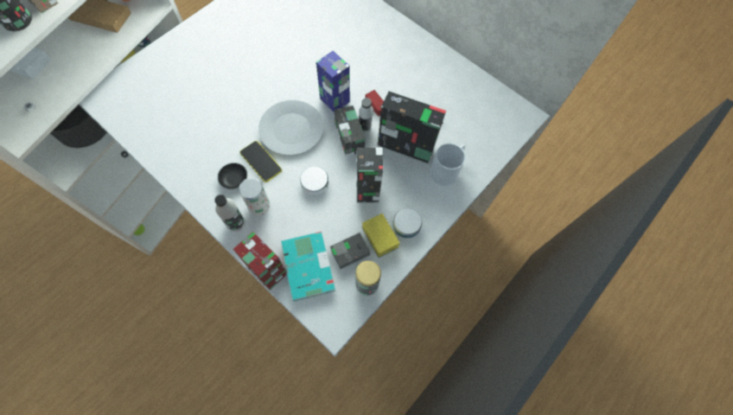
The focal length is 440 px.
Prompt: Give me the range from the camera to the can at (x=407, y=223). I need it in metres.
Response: 1.28

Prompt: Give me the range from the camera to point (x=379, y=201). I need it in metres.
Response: 1.33

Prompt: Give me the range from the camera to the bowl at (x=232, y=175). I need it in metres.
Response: 1.36

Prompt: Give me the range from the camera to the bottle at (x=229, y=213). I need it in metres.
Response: 1.18

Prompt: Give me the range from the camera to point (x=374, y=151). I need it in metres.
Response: 1.18

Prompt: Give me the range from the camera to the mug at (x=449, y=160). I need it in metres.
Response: 1.39

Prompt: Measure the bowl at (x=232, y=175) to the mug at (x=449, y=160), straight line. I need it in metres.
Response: 0.67

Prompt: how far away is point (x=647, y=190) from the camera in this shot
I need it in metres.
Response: 1.08

